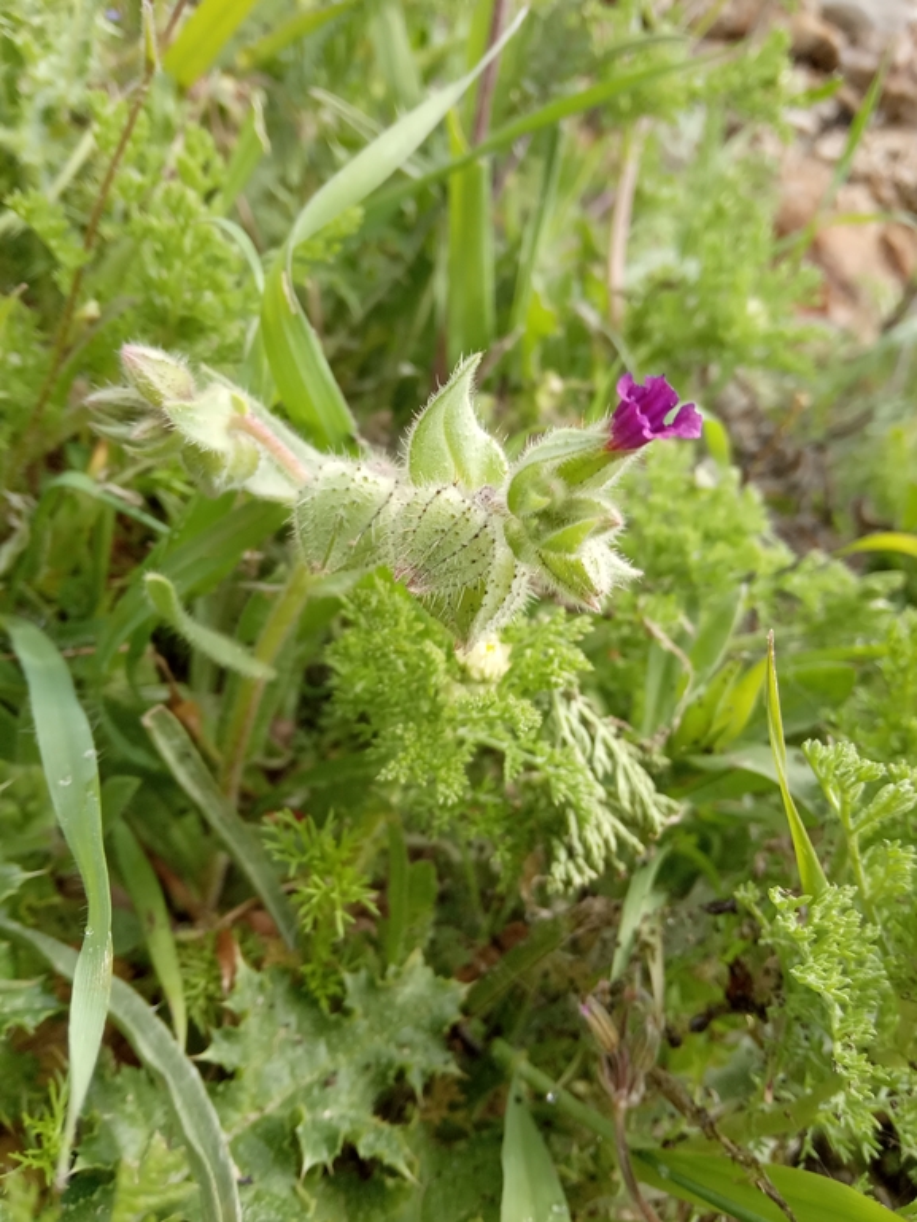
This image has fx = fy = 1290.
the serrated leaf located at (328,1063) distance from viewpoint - 7.6 inches.
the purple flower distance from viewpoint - 6.2 inches.
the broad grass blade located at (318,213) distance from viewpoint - 7.7 inches.
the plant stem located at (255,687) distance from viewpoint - 7.7 inches.
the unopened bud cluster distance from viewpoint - 6.5 inches.
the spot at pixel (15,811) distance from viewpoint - 7.2 inches.
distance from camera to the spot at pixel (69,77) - 8.5 inches.
